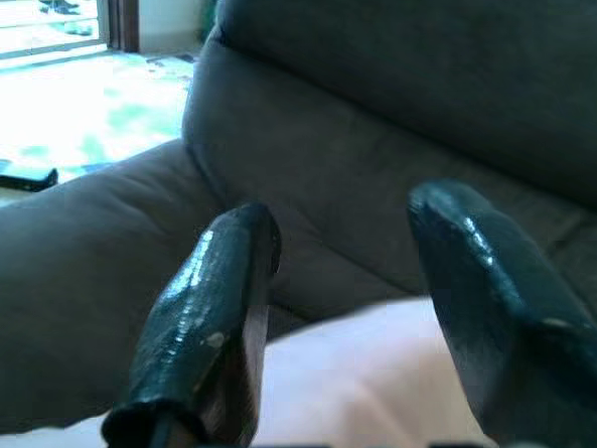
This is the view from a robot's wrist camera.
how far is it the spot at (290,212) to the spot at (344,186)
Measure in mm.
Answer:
86 millimeters.
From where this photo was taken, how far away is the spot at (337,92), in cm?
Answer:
53.8 centimeters.
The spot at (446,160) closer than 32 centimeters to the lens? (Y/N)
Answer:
N.
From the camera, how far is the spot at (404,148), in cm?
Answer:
53.3 centimeters.
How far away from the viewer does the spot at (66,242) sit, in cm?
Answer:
48.5 centimeters.
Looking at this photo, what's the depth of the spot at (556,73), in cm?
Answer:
44.6 centimeters.
